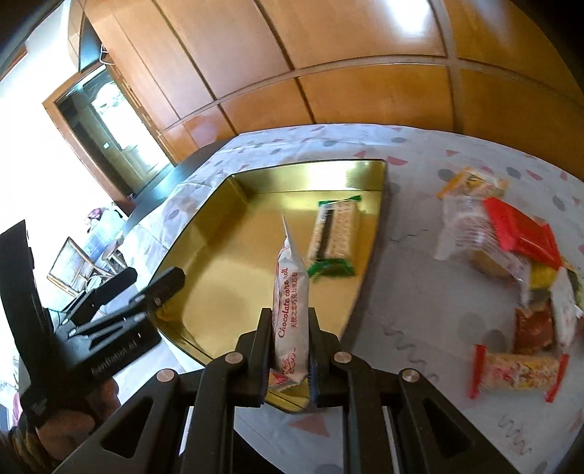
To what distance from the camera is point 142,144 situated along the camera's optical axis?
3037 mm

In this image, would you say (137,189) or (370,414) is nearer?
(370,414)

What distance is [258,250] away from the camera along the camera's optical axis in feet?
0.99

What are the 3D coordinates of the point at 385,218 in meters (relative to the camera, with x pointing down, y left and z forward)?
(-0.042, -0.118, 0.246)

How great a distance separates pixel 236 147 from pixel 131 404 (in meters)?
0.70

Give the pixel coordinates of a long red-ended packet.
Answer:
[518, 370]

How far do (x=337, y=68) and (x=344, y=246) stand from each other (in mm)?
438

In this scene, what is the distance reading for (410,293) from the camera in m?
0.18

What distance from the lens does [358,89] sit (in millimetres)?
384

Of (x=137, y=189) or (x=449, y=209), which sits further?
(x=137, y=189)

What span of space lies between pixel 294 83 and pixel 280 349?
616 millimetres

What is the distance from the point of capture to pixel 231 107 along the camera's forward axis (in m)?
0.66

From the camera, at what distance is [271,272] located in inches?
10.62

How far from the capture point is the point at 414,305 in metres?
0.18

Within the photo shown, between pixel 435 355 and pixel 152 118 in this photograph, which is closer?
pixel 435 355

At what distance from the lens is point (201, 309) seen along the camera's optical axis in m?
0.28

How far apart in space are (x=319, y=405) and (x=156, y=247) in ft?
1.53

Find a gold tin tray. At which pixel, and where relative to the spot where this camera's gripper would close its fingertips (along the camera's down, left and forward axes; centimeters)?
(234, 263), offset (-2.4, 7.4, 17.8)

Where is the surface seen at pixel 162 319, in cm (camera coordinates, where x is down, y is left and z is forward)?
(9.7, 18.5, 28.8)
